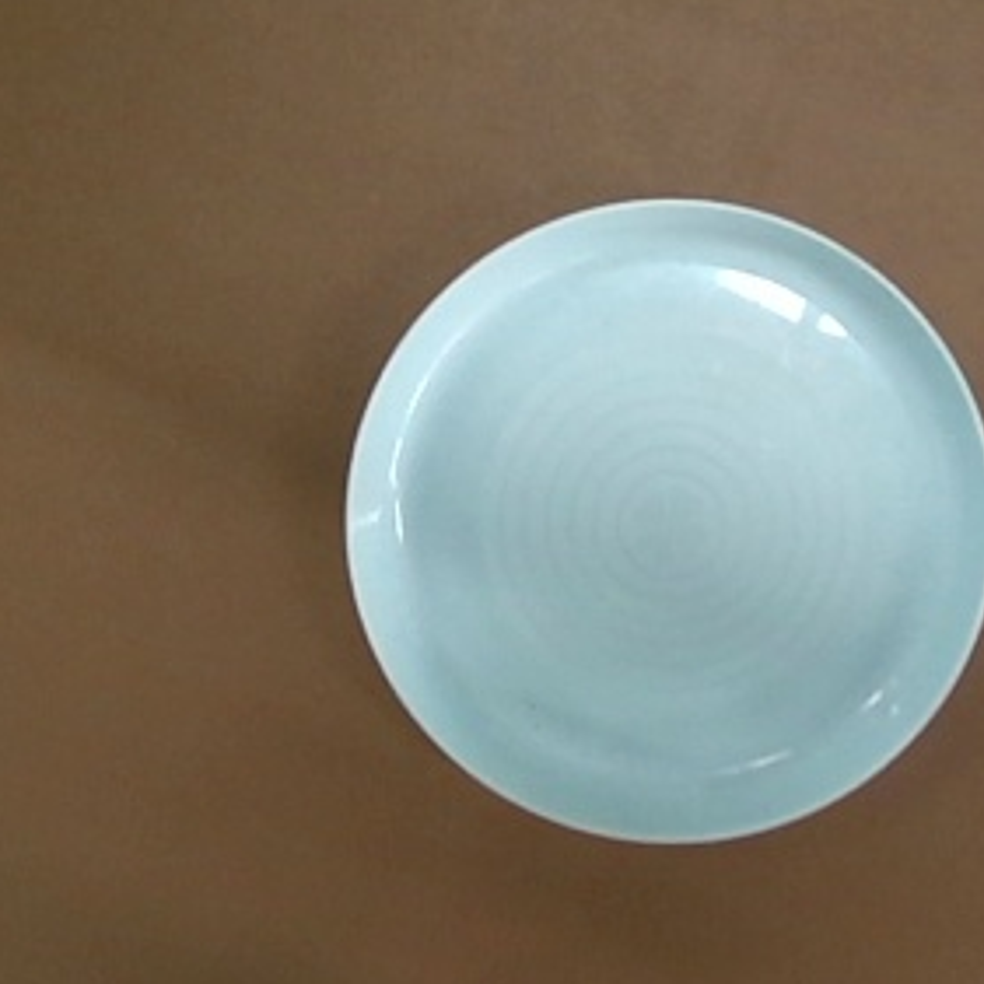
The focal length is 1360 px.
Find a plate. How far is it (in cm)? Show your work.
Pixel: (674, 481)
Edge pixels: (672, 201), (672, 842)
Span in pixels = 842 − 201 = 641 px
Real span ≈ 18.5 cm
Depth = focal length × real span / span in pixels = 1360 × 18.5 / 641 = 39.3 cm
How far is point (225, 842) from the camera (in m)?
0.42
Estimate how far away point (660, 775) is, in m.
0.41
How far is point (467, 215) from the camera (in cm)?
38.7
